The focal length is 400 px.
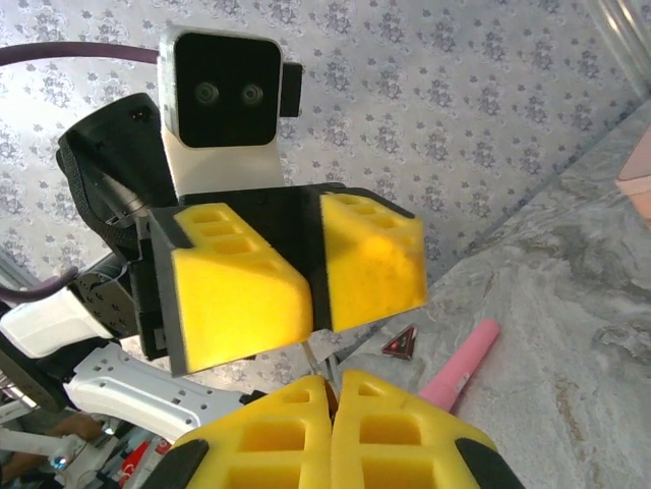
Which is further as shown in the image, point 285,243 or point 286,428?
point 285,243

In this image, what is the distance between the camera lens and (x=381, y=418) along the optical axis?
2.80 inches

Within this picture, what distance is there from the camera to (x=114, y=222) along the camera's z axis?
8.08 inches

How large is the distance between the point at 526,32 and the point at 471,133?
0.593 ft

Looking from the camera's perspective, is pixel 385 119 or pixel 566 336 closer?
pixel 566 336

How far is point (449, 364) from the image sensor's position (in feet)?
1.394

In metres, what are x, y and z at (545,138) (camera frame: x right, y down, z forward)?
(0.370, -0.180, 0.669)

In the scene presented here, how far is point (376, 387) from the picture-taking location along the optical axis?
0.082 meters

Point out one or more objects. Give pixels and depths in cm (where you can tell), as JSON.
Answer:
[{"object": "key", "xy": [331, 371]}, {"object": "pink stick", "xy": [463, 365], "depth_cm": 41.9}, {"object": "small red triangle", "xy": [399, 343], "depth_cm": 57.1}]

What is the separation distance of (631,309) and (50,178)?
29.89 inches

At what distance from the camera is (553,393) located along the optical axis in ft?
1.135

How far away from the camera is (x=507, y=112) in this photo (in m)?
0.658

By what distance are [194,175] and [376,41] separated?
56.3cm

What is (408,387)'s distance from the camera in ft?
1.613

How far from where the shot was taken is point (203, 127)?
5.69 inches

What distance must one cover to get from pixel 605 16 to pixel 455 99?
267 millimetres

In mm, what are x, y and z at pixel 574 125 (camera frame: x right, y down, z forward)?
(418, -200, 667)

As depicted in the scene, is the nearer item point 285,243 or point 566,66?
point 285,243
